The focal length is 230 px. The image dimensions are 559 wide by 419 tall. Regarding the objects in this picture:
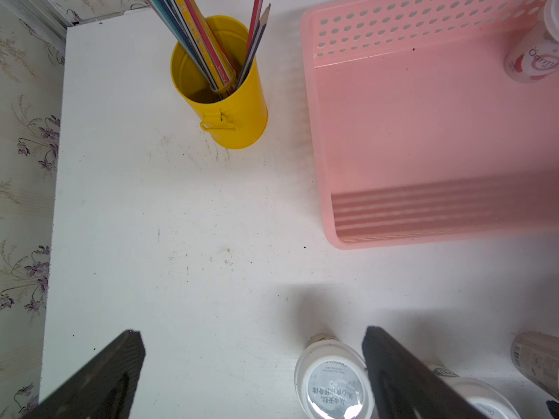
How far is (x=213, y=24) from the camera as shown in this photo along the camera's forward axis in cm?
23.9

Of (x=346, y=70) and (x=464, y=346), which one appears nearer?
(x=464, y=346)

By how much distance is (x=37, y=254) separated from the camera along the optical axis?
35.5 cm

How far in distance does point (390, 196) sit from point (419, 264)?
0.267 feet

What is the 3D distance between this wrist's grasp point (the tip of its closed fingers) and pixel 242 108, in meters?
0.220

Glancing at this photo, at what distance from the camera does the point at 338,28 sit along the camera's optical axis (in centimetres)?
28.8

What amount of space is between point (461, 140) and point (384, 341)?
0.319m

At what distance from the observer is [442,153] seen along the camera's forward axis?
315 millimetres

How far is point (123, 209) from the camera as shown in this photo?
1.092 feet

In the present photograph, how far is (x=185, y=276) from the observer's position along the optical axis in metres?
0.314

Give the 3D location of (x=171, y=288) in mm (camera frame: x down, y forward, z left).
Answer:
(103, 313, 151)

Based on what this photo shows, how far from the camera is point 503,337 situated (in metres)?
0.285

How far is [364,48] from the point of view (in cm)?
32.2

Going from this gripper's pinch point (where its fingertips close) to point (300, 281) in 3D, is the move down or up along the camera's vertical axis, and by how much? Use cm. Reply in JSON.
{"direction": "down", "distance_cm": 3.6}

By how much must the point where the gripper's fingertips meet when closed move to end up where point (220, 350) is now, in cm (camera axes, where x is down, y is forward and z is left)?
(12.1, 20.3, 6.6)

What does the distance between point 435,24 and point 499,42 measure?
91 mm

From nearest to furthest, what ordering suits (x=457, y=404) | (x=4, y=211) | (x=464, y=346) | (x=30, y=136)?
(x=457, y=404) → (x=464, y=346) → (x=4, y=211) → (x=30, y=136)

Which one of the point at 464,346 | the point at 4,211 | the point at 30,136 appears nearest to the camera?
the point at 464,346

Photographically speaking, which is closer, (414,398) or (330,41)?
(414,398)

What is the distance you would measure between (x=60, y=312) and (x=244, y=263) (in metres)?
0.288

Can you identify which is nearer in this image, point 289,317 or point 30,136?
point 289,317

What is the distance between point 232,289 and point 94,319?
0.209 metres

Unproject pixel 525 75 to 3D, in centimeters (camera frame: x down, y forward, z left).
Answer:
(-14.8, 30.9, -28.6)

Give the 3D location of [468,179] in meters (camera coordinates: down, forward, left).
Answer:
(-0.033, 0.309, -0.223)

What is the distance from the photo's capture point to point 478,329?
287 mm

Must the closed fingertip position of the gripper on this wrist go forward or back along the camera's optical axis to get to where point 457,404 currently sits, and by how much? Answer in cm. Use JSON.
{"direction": "back", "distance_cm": 3.1}

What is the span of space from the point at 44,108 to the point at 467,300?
2.290ft
